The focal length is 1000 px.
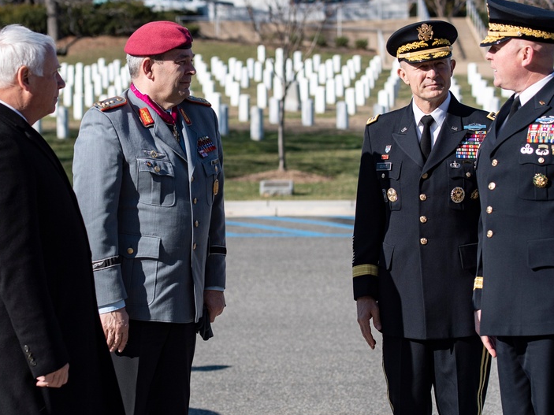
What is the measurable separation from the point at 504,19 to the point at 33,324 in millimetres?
2040

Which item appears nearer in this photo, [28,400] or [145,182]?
[28,400]

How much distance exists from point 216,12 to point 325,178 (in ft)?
107

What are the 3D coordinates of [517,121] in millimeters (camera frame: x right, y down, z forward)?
(911, -326, 3779)

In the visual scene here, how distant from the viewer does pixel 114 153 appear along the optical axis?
12.7 feet

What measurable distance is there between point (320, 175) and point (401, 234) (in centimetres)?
1360

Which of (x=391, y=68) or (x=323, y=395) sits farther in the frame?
(x=391, y=68)

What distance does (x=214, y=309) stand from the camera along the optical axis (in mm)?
4181

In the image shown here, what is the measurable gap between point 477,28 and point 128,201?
155 feet

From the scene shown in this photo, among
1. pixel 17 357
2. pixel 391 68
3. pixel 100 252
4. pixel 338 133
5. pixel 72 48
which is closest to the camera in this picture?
pixel 17 357

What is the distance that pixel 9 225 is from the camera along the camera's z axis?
3.04 metres

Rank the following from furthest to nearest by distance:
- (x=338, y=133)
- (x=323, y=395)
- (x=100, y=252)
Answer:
1. (x=338, y=133)
2. (x=323, y=395)
3. (x=100, y=252)

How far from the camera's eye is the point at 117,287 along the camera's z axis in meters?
3.79

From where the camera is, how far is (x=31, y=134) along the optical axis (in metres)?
3.24

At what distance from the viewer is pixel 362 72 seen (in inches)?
1471

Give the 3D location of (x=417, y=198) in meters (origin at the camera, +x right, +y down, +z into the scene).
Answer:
(0.58, -0.04, 4.11)

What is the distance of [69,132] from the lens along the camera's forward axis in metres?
24.8

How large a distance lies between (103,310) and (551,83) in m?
1.89

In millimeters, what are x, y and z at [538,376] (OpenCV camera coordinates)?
(965, 622, 3677)

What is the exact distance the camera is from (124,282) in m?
3.90

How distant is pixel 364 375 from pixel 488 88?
67.4 feet

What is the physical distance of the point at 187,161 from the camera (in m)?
4.04
